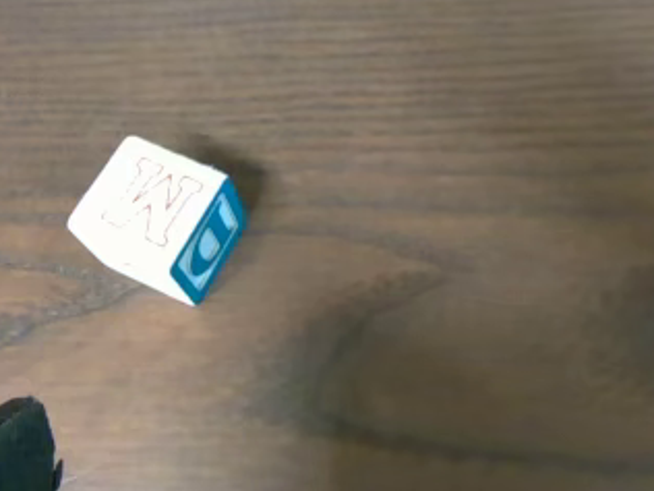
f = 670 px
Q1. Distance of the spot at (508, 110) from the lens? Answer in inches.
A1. 8.0 in.

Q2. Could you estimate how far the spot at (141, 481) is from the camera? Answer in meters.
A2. 0.172 m.

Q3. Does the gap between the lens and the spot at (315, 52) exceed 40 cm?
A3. No.

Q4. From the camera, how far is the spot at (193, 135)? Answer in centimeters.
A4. 20.8 cm.

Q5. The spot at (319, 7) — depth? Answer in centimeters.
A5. 22.4 cm.

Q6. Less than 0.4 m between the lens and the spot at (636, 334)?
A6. Yes.

